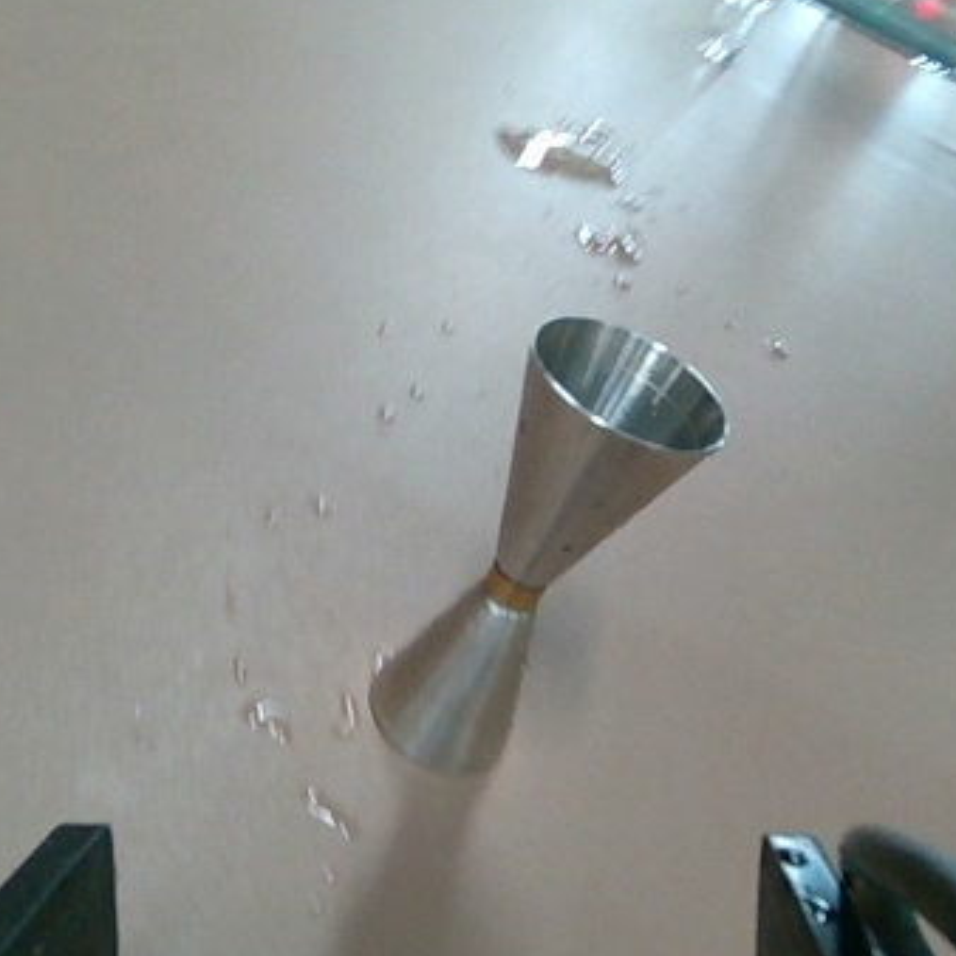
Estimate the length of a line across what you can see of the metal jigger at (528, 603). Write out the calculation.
Physical size ≈ 12.5 cm
Opposite edges: (449, 771), (652, 341)
Size in pixels = √((652 - 449)² + (771 - 341)²) = 476 px
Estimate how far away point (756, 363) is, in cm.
57.5
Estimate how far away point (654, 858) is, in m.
0.296
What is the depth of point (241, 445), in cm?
35.6
